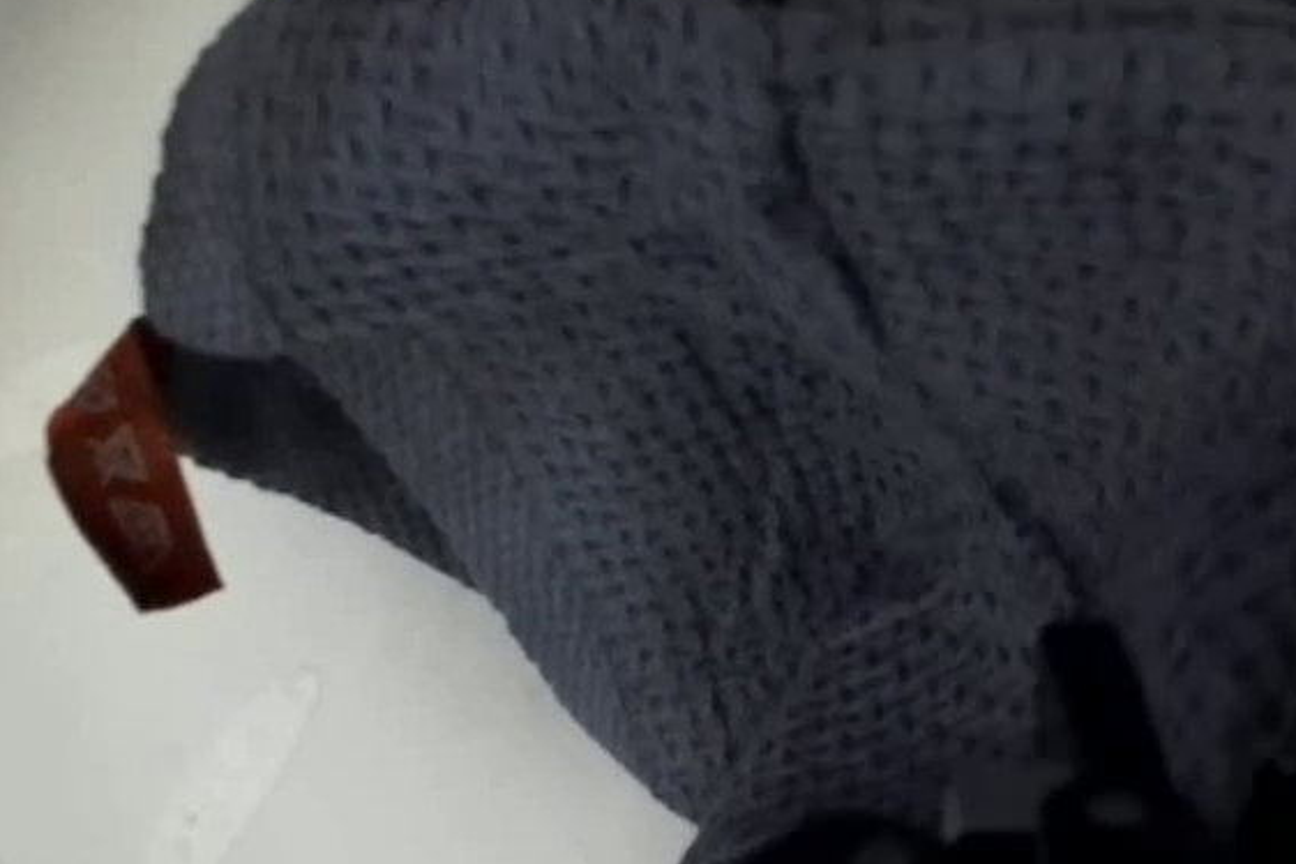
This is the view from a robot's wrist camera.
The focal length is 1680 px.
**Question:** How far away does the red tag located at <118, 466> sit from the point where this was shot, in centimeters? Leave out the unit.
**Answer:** 19.1

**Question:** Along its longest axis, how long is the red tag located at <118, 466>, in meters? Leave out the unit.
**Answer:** 0.028

